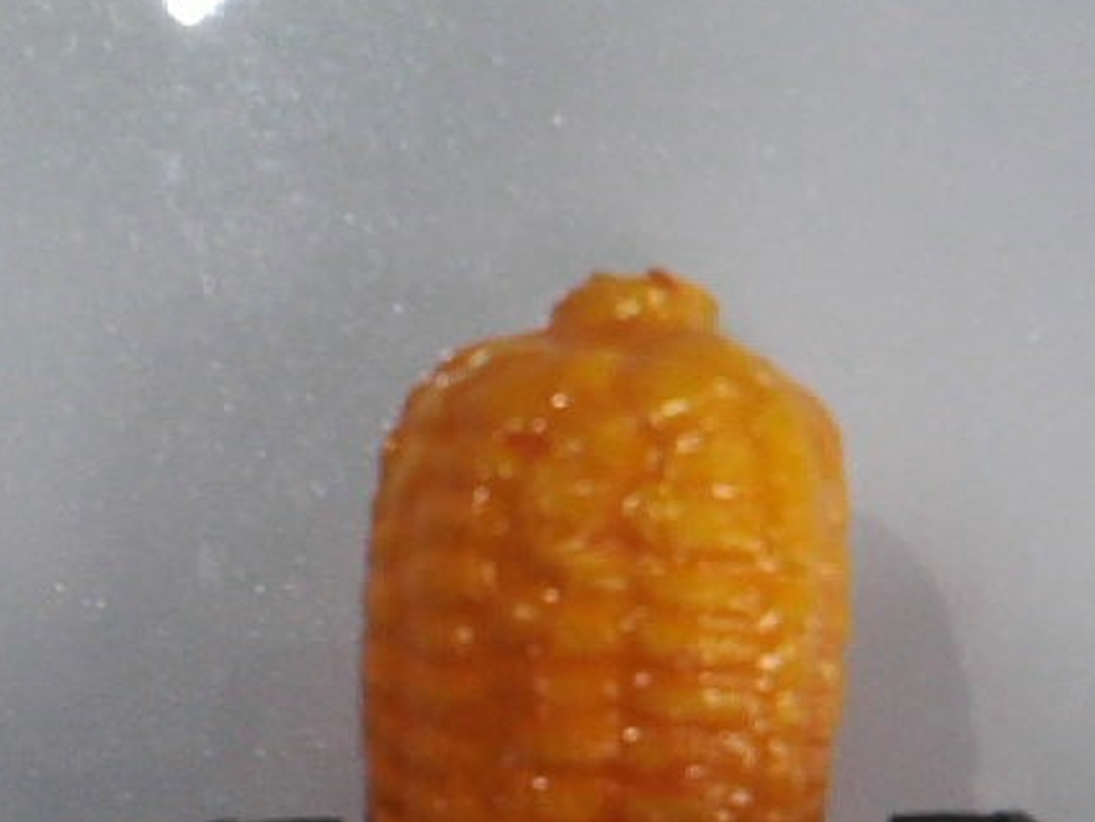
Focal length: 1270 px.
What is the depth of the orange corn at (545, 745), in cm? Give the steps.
Real size ~ 3.8 cm
Endpoints: (364, 745), (833, 745)
Apparent size = 833 - 364 = 469 px
Distance = focal length * real size / apparent size = 1270 * 3.8 / 469 = 10.3 cm
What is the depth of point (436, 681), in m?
0.100
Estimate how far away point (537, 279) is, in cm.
14.6
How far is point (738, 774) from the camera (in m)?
0.097
